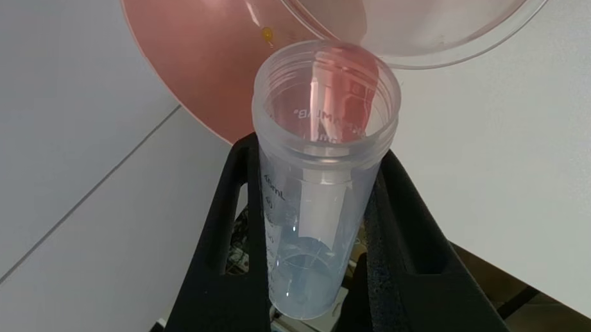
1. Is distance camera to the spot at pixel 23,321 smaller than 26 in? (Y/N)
Y
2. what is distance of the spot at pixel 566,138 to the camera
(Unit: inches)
9.3 in
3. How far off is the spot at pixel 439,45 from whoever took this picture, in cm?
23.6 cm
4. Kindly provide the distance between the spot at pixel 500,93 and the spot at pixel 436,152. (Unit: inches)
2.9 in
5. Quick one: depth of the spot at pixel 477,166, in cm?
28.9 cm
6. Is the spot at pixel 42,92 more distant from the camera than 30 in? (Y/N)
N
